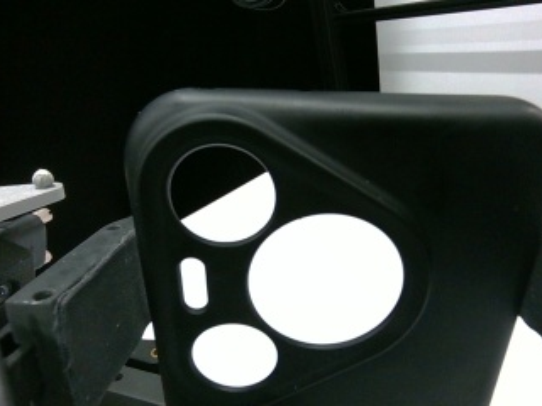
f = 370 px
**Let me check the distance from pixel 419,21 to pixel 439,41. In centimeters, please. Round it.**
Roughly 12 centimeters.

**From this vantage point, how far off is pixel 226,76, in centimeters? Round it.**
Approximately 131 centimeters.

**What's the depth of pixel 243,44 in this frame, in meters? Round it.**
I'd say 1.31 meters.

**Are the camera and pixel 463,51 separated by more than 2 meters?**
No.

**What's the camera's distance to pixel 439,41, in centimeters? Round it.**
Close to 139 centimeters.

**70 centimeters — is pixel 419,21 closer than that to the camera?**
No.

